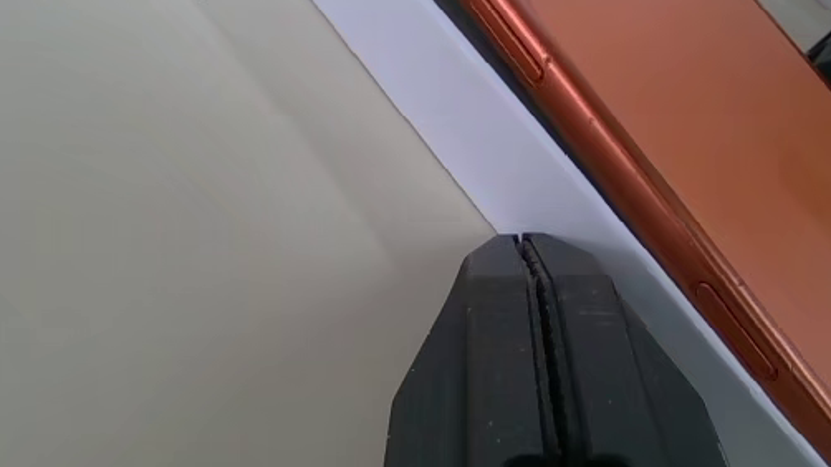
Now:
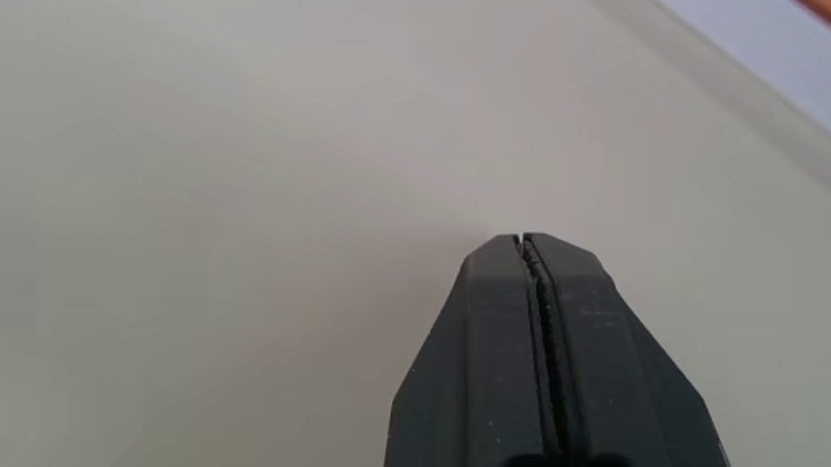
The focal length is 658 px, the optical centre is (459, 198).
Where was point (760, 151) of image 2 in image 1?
hidden
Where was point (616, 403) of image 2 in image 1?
on the gripper
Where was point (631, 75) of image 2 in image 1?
hidden
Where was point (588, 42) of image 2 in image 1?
hidden
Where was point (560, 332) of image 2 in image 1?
on the gripper
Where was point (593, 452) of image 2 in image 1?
on the gripper
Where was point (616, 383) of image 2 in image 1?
on the gripper
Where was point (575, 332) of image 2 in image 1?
on the gripper
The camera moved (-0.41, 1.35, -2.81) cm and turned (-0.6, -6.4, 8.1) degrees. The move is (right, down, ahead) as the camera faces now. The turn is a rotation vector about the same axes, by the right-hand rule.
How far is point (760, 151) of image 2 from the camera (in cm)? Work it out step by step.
Match in image 1: hidden, so can't triangulate
Estimated depth ~ 16.0 cm
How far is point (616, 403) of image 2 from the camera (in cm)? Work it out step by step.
Match in image 1: it moves with the camera, so can't triangulate
Estimated depth ~ 6.1 cm
